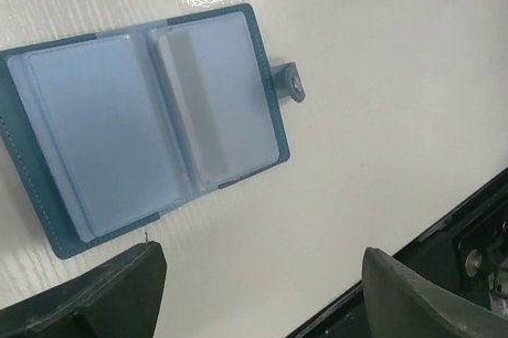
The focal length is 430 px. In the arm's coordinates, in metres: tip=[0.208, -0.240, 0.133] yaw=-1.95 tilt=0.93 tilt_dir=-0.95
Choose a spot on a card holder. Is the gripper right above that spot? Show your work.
Card holder: at (127, 123)
Spot straight below the gripper: (151, 208)
Offset right in the image ~ -0.011 m
Offset up in the image ~ 0.047 m
Image right, in the arm's axes = (cos(yaw), sin(yaw)) = (cos(-1.95), sin(-1.95)) = (-0.370, -0.929)
Image up, in the arm's axes = (-sin(yaw), cos(yaw)) = (0.929, -0.370)
Move = offset right * image right + offset up * image up = -0.011 * (-0.370, -0.929) + 0.047 * (0.929, -0.370) = (0.048, -0.007) m
New position = tip + move = (0.208, -0.240) + (0.048, -0.007) = (0.256, -0.247) m
Length of the move = sqrt(0.048**2 + (-0.007)**2) = 0.049 m
Lined up (within 0.02 m)? 0.049 >= 0.02, so no
